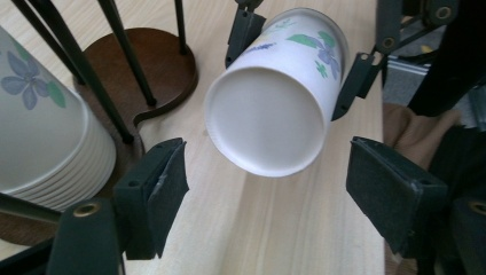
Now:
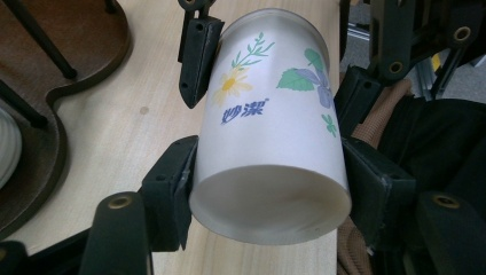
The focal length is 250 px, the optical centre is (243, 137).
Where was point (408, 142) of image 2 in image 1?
[460, 173]
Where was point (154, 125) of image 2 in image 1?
[214, 145]
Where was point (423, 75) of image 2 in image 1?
[479, 107]
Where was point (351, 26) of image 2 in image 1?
[392, 59]
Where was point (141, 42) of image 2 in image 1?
[205, 77]
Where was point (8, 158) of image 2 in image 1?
[107, 166]
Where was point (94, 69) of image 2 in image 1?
[169, 98]
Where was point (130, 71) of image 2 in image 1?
[195, 100]
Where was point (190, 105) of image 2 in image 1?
moved
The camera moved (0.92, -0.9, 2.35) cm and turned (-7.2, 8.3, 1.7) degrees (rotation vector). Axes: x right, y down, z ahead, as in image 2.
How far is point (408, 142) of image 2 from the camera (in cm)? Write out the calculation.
In image 1: (460, 173)
Lens distortion: small
With the camera's turn undone = (460, 173) rotated by (7.2, -8.3, -1.7) degrees = (402, 134)
Disparity in y = 134 - 142 = -8 px, too small to triangulate
Estimated depth ~ 26.6 cm
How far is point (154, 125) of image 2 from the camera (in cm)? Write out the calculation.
In image 1: (214, 145)
Lens distortion: small
With the camera's turn undone = (214, 145) rotated by (7.2, -8.3, -1.7) degrees = (176, 115)
Disparity in x = 176 - 154 = 22 px
Pixels from centre = 176 - 243 = -67 px
Depth = (focal length * move right - pixels from centre * move ahead) / disparity = (250 * 0.92 - (-67) * 2.35) / 22 = (230 - (-157.45)) / 22 = 387.45 / 22 = 17.6 cm
